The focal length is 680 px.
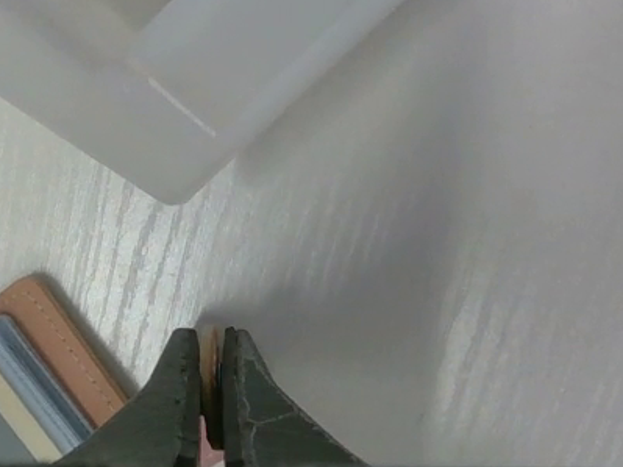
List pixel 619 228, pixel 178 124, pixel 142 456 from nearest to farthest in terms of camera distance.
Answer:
pixel 142 456 < pixel 178 124 < pixel 619 228

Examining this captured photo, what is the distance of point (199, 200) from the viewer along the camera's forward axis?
149 millimetres

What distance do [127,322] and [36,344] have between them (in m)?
0.02

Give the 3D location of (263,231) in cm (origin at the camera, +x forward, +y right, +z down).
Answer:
(14.8, -1.1, 0.0)

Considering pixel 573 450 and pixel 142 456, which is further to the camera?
pixel 573 450

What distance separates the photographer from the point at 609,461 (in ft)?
0.48

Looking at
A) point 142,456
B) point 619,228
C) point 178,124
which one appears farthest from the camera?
point 619,228

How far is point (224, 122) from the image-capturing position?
0.11 m

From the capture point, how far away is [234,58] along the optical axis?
10.6cm

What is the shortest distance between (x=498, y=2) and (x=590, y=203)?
0.04 meters

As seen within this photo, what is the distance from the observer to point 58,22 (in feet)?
0.30

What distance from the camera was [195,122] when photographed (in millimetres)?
109

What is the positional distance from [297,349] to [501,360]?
0.141 feet

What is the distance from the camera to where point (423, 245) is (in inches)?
5.73

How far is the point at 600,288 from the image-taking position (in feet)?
0.47

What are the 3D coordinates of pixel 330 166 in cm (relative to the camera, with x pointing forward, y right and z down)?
(14.5, 0.3, -1.4)

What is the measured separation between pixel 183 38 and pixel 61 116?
0.02 metres

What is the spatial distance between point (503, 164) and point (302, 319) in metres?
0.05

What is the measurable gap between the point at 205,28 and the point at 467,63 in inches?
2.39

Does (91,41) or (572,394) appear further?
(572,394)

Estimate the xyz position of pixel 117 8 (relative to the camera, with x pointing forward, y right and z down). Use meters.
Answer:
(0.145, -0.043, -0.049)

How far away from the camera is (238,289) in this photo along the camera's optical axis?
0.492 ft

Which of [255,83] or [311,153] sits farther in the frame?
[311,153]
